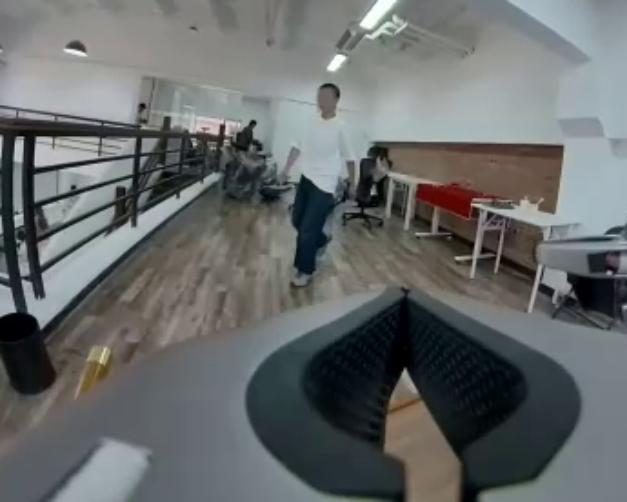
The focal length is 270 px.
**Is it the case that the surface at column 526, row 30 lies farther from the camera than the surface at column 375, row 251? (Y/N)**
N.

**Which has the lower depth value, the surface at column 473, row 137 or the surface at column 415, row 130?**
The surface at column 473, row 137.

**i need the depth for the surface at column 446, row 204**
2.85 metres.

**Compute the depth of the surface at column 553, row 60 in camera coordinates.**
1.50 metres.

**What's the spatial distance between the surface at column 526, row 30 and the surface at column 553, row 60?**
1.07 metres.

**The surface at column 446, row 204 from the surface at column 375, row 251, distance?**
0.98 metres.

